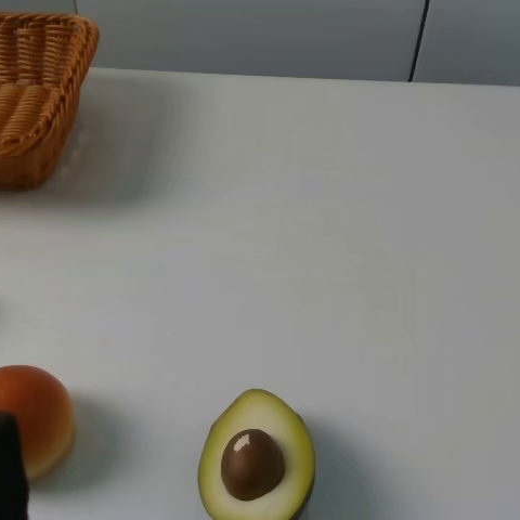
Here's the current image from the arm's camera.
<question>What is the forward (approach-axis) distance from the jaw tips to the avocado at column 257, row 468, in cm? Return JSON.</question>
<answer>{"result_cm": 17.4}</answer>
